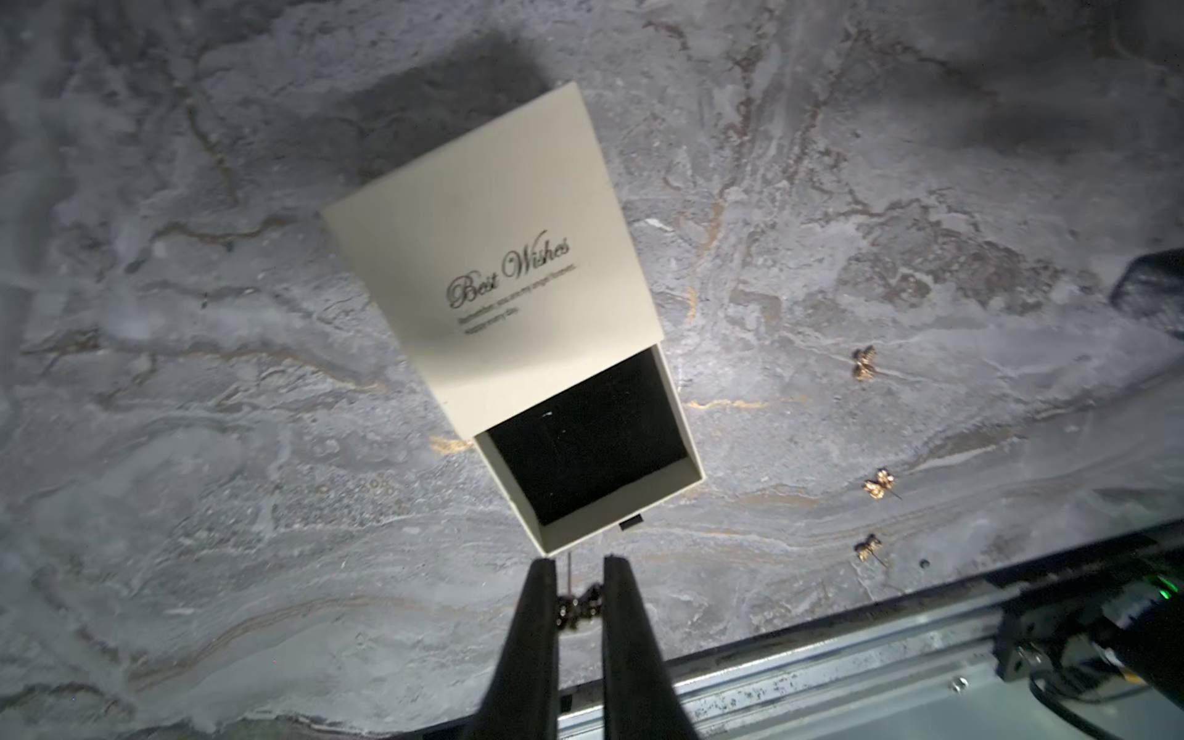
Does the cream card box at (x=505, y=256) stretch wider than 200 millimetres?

no

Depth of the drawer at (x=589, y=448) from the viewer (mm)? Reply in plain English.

The depth is 170 millimetres.

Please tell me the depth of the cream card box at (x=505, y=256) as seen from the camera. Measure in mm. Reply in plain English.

It's 125 millimetres away.

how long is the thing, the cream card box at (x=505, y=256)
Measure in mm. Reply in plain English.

I'd say 146 millimetres.

